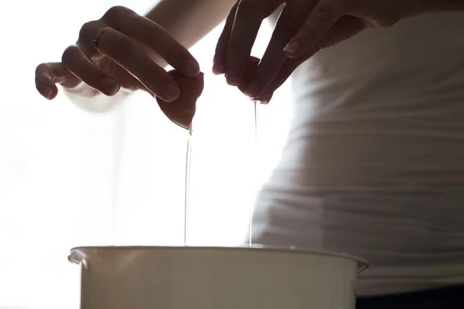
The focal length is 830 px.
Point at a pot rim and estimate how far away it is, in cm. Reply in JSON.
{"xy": [291, 249], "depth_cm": 50.7}
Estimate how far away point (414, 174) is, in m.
0.654
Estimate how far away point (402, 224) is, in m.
0.647
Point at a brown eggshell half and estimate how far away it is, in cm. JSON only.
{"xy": [184, 100], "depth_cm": 62.5}
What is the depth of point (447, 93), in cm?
66.8
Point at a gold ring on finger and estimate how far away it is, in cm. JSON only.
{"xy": [98, 39], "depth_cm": 63.8}
